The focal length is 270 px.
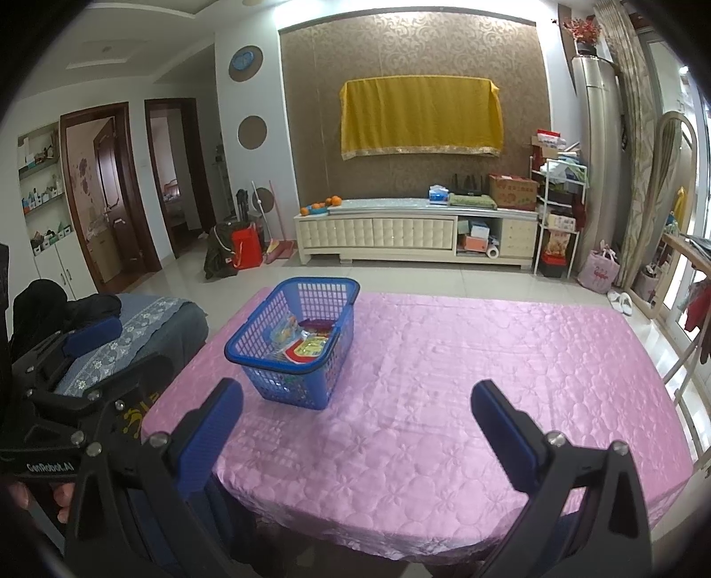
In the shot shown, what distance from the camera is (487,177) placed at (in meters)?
1.626

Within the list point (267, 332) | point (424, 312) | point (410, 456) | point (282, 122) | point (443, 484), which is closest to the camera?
point (443, 484)

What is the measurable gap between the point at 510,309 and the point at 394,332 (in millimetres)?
303

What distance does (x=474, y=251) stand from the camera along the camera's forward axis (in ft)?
5.389

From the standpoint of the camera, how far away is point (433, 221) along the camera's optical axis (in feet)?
5.234

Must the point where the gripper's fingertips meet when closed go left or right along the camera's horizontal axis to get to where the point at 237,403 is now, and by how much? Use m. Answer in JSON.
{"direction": "left", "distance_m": 0.049}

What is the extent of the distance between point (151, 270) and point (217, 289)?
1412mm

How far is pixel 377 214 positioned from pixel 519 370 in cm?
140.4

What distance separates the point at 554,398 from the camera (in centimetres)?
36.4

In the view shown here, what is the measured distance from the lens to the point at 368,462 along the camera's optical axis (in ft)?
1.088

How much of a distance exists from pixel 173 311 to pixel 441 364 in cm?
82.2

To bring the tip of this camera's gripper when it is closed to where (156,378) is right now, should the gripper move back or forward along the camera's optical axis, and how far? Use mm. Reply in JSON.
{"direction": "back", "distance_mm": 34}

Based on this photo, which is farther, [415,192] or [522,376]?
[415,192]

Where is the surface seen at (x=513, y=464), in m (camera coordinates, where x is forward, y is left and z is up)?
(0.067, -0.051, -0.054)

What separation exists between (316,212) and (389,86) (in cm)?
103.2

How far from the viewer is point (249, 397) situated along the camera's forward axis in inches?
17.57

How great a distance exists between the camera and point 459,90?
1.285m

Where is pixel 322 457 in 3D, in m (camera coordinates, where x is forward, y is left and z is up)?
(0.343, 0.049, -0.223)

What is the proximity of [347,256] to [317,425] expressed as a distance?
5.088 ft

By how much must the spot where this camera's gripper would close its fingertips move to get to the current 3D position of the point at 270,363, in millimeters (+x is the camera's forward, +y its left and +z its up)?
(218, 117, -47)

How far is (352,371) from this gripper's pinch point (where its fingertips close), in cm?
37.4

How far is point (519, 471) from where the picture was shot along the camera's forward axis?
0.062 metres

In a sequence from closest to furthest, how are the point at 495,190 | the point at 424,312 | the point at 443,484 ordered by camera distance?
1. the point at 443,484
2. the point at 424,312
3. the point at 495,190

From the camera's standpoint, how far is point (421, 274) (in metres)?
1.669

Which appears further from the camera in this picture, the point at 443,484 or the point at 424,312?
the point at 424,312

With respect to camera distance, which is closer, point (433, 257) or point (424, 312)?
point (424, 312)

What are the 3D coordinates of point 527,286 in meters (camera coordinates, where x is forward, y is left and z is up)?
(1.444, -1.050, 0.097)
